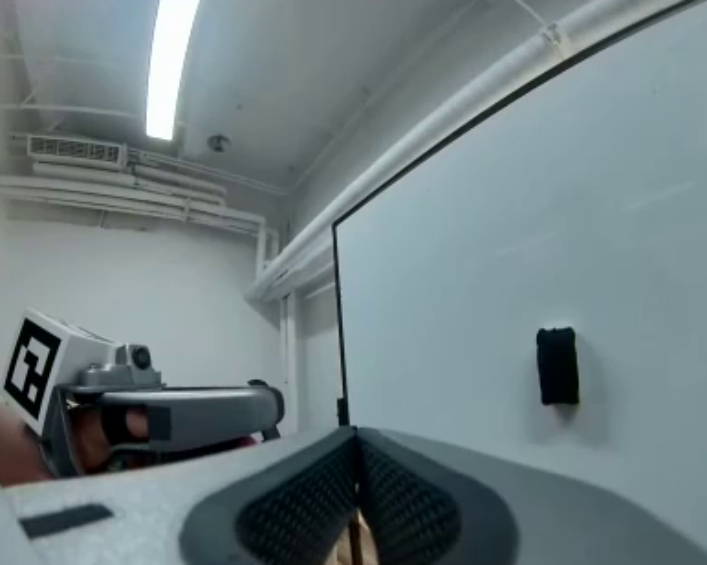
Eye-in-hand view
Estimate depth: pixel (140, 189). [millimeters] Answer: 2253 millimeters
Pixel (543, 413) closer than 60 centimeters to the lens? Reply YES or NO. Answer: YES
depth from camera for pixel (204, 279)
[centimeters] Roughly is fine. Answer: 290 centimeters
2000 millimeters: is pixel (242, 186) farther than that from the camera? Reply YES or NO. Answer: YES
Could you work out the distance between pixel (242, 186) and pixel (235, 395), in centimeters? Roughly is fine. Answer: 330 centimeters
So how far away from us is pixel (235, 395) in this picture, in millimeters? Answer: 144 millimeters
